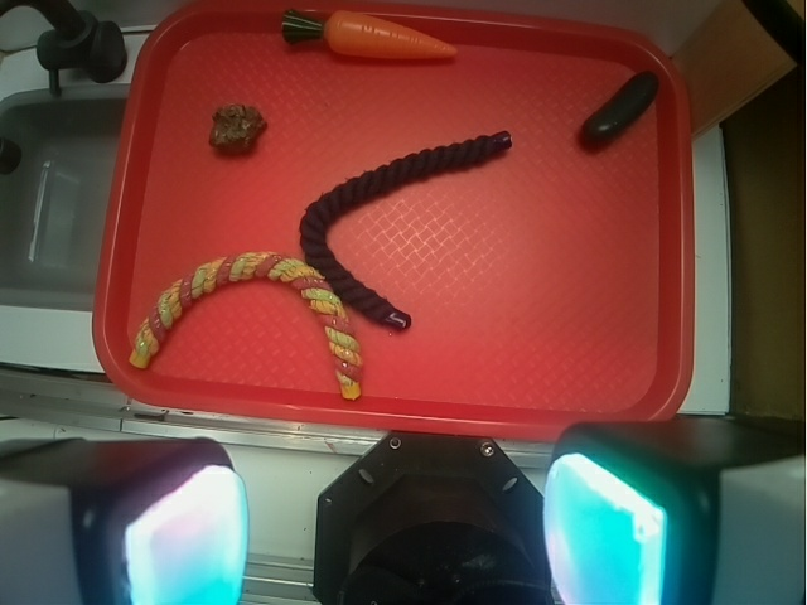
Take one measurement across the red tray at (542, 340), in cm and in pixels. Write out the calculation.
Real size: about 41.1 cm
Edges: (112, 193), (692, 244)
Apparent size = sqrt((692 - 112)^2 + (244 - 193)^2) = 582 px
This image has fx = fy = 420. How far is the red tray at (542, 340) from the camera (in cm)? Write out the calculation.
Depth = focal length * real size / apparent size = 420 * 41.1 / 582 = 29.7 cm
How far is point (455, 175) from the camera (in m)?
0.293
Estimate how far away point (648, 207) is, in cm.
28.7
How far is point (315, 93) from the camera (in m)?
0.303
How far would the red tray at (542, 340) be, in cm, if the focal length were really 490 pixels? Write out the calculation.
Depth = focal length * real size / apparent size = 490 * 41.1 / 582 = 34.6 cm
